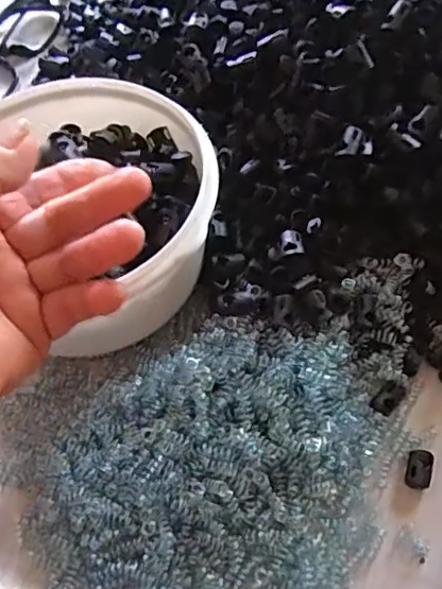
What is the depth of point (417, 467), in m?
0.315
